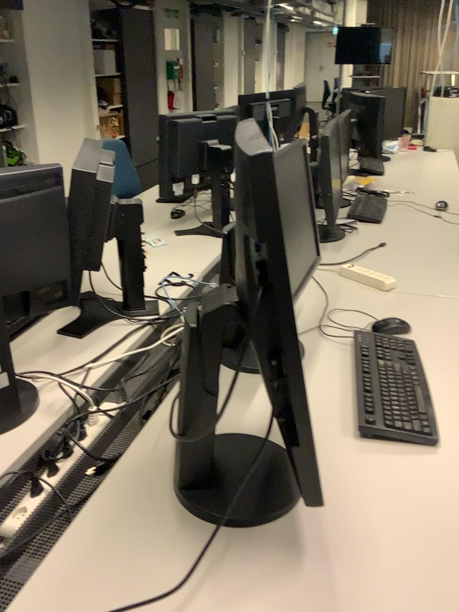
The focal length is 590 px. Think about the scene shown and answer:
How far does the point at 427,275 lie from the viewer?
213 cm

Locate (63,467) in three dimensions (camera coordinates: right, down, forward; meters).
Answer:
(-0.34, 0.33, 1.21)

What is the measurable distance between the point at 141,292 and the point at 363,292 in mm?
739

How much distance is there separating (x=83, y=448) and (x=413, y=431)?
2.30 feet

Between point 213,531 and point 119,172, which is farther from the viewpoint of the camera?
point 119,172

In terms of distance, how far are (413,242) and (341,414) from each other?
138 centimetres

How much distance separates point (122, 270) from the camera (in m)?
1.75

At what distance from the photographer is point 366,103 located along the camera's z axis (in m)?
3.79

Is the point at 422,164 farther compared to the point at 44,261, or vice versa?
the point at 422,164

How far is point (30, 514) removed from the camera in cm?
110

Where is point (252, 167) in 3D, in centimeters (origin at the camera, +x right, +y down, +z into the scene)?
(3, -17, 72)

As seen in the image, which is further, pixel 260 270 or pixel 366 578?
pixel 366 578

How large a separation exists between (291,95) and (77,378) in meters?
2.87

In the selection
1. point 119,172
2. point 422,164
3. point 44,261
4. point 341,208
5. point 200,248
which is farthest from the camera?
point 422,164

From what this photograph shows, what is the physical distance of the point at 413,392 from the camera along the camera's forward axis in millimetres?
1356

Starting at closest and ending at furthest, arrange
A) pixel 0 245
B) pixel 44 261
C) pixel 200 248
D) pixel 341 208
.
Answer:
1. pixel 0 245
2. pixel 44 261
3. pixel 200 248
4. pixel 341 208

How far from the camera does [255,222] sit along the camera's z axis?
77 centimetres

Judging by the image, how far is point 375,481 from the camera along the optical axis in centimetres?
112

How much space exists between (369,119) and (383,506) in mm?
3314

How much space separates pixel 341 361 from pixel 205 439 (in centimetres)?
61

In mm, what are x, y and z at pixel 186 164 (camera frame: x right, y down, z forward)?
(-188, -613, 2529)

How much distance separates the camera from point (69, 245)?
142 centimetres

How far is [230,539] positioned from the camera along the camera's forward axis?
989mm
